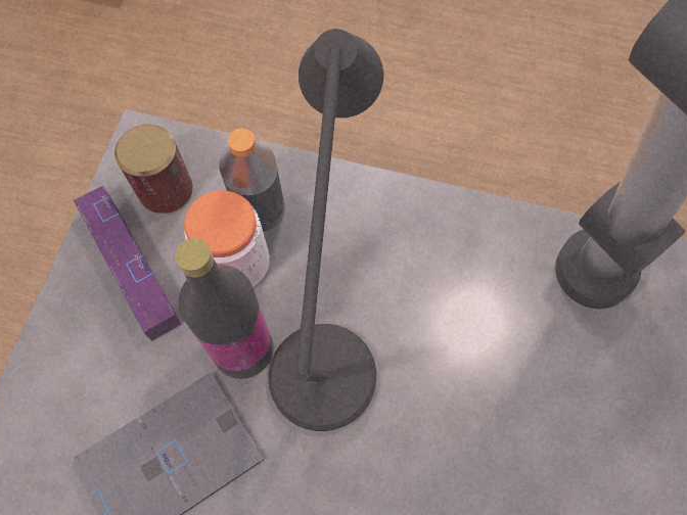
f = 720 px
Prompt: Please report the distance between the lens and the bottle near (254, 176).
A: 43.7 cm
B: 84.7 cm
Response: B

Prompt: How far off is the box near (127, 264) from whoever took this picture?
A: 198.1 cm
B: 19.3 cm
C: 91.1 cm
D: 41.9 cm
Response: C

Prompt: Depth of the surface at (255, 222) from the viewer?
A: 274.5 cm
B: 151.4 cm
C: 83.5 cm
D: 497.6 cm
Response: C

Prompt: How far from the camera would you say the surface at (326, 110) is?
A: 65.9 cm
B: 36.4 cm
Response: A

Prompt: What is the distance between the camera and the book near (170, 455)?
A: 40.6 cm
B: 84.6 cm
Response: B

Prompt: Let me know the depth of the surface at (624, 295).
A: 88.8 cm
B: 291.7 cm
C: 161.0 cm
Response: A

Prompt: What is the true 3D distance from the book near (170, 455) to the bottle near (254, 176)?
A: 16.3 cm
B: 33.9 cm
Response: B

